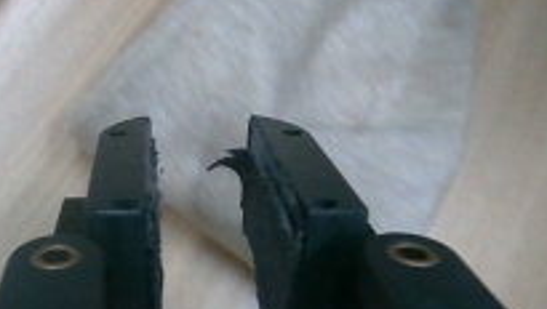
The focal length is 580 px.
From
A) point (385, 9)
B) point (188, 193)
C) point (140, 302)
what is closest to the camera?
point (140, 302)

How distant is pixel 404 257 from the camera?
0.078 m

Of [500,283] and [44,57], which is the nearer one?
[44,57]

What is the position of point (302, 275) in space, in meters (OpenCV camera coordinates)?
(0.004, 0.016, 0.078)

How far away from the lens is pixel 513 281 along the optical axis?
169mm

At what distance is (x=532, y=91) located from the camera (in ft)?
0.615

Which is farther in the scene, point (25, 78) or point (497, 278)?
point (497, 278)

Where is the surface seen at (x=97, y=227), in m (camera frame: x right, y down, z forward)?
(-0.023, 0.010, 0.073)

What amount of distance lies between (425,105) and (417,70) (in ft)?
0.033

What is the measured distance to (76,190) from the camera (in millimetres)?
139

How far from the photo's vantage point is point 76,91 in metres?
0.145

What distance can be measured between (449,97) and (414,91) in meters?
0.010

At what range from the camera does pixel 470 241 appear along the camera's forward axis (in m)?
0.168

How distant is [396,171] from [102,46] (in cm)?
8.2

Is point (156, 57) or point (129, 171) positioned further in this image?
point (156, 57)

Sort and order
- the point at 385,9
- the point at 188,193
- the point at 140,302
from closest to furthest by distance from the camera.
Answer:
the point at 140,302 → the point at 188,193 → the point at 385,9

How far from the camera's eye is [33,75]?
14.3cm

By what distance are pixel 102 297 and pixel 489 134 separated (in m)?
0.141

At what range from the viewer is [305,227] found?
77mm

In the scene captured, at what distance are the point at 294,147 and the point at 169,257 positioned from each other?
0.064m

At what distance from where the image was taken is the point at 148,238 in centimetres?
7.5

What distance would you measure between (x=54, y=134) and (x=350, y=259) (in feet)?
0.301

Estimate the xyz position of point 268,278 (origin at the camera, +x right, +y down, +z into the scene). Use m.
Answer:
(-0.001, 0.019, 0.088)
